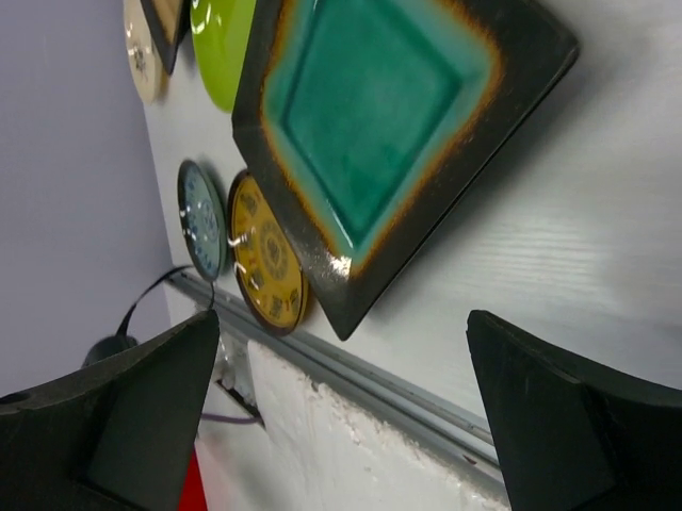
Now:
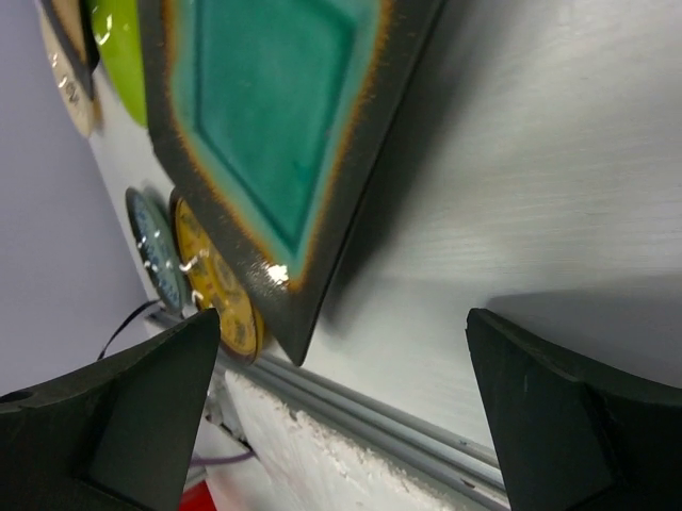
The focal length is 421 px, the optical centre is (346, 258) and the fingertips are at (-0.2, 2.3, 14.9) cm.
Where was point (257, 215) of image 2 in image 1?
[327, 208]
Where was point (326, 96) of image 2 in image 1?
[421, 127]
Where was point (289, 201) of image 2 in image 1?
[361, 202]
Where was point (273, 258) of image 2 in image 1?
[335, 246]
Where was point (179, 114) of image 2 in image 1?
[267, 108]
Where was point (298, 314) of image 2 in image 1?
[352, 297]
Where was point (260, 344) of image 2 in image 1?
[300, 318]
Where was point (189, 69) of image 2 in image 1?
[288, 74]
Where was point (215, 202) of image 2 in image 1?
[288, 190]
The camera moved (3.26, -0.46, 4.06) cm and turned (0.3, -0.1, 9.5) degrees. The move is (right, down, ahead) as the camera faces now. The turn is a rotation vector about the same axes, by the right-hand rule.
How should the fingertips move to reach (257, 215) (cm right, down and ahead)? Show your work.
Match in image 1: (327, 208)
Lens distortion: small
With the camera's turn undone = (327, 208) rotated by (-0.3, 0.1, -9.5) degrees = (320, 214)
Disparity in x = 320 - 257 = 63 px
Pixels from centre = 320 - 346 = -26 px
Depth = (focal length * move right - pixels from centre * move ahead) / disparity = (421 * 3.26 - (-26) * 4.06) / 63 = (1372.46 - (-105.56)) / 63 = 1478.02 / 63 = 23.5 cm
Right of the camera = (x - centre x) * depth / focal length = (257 - 346) * 23.5 / 421 = -5.0 cm
Down from the camera = (y - centre y) * depth / focal length = (215 - 258) * 23.5 / 421 = -2.4 cm
From the fingertips = (right, down, depth) - fingertips = (-5.0, -2.4, 23.5) - (-0.2, 2.3, 14.9) = (-4.8, -4.7, 8.6) cm
Between the fingers? no
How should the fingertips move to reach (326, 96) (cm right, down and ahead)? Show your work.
Match in image 1: (421, 127)
Lens distortion: small
With the camera's turn undone = (421, 127) rotated by (-0.3, 0.1, -9.5) degrees = (399, 119)
Disparity in x = 399 - 326 = 73 px
Pixels from centre = 399 - 346 = 53 px
Depth = (focal length * move right - pixels from centre * move ahead) / disparity = (421 * 3.26 - 53 * 4.06) / 73 = (1372.46 - 215.18) / 73 = 1157.28 / 73 = 15.9 cm
Right of the camera = (x - centre x) * depth / focal length = (326 - 346) * 15.9 / 421 = -0.8 cm
Down from the camera = (y - centre y) * depth / focal length = (96 - 258) * 15.9 / 421 = -6.1 cm
From the fingertips = (right, down, depth) - fingertips = (-0.8, -6.1, 15.9) - (-0.2, 2.3, 14.9) = (-0.6, -8.4, 1.0) cm
Between the fingers? no
